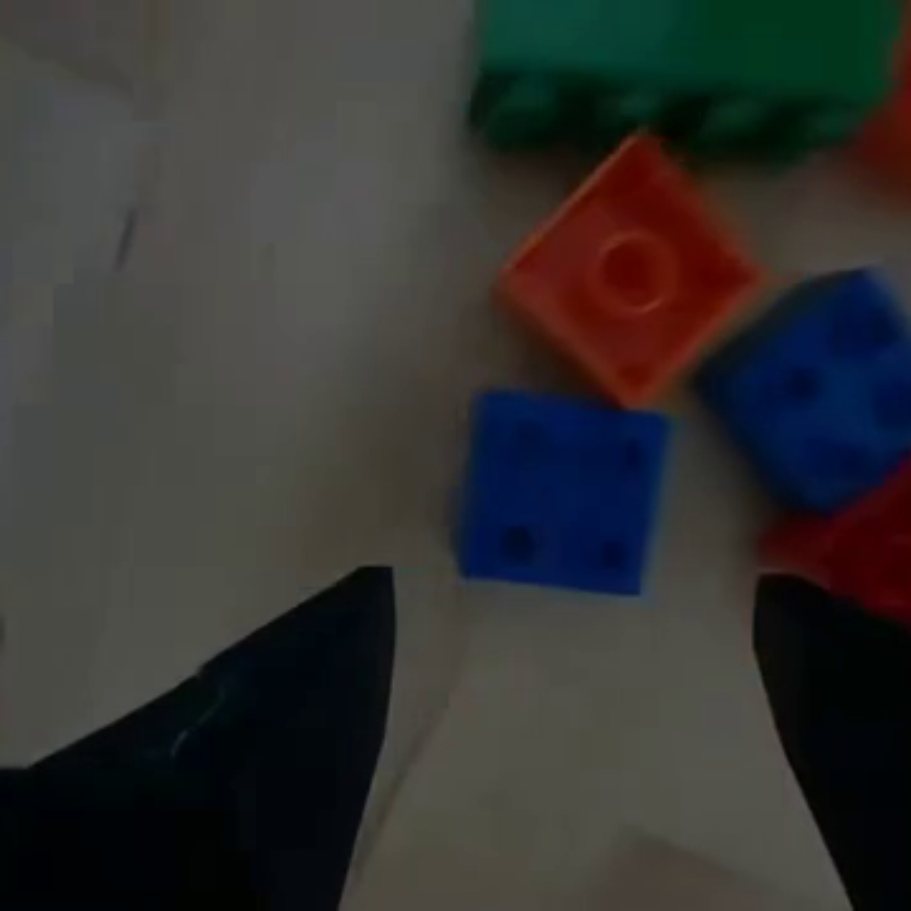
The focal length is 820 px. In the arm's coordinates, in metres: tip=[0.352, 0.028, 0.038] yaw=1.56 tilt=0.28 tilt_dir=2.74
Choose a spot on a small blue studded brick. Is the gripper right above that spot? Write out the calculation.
Small blue studded brick: at (568, 456)
Going straight down, the gripper lands at: (550, 554)
Gap right in the picture ≈ 0.003 m
Gap up in the picture ≈ 0.016 m
Picture right, in the arm's axes = (cos(yaw), sin(yaw)) = (cos(1.56), sin(1.56)) = (0.011, 1.000)
Picture up, in the arm's axes = (-sin(yaw), cos(yaw)) = (-1.000, 0.011)
Move = gap right · picture right + gap up · picture up = 0.003 · (0.011, 1.000) + 0.016 · (-1.000, 0.011) = (-0.016, 0.003) m
Target = tip + move = (0.352, 0.028) + (-0.016, 0.003) = (0.336, 0.031) m
Distance to move = √((-0.016)² + 0.003²) = 0.016 m
Lined up (within 0.02 m)? 0.016 < 0.02, so yes
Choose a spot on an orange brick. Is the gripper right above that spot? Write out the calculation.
Orange brick: at (631, 277)
Going straight down, the gripper lands at: (550, 554)
Gap right in the picture ≈ 0.013 m
Gap up in the picture ≈ 0.046 m
Picture right, in the arm's axes = (cos(yaw), sin(yaw)) = (cos(1.56), sin(1.56)) = (0.011, 1.000)
Picture up, in the arm's axes = (-sin(yaw), cos(yaw)) = (-1.000, 0.011)
Move = gap right · picture right + gap up · picture up = 0.013 · (0.011, 1.000) + 0.046 · (-1.000, 0.011) = (-0.046, 0.014) m
Target = tip + move = (0.352, 0.028) + (-0.046, 0.014) = (0.306, 0.042) m
Distance to move = √((-0.046)² + 0.014²) = 0.048 m
Lined up (within 0.02 m)? 0.048 ≥ 0.02, so no
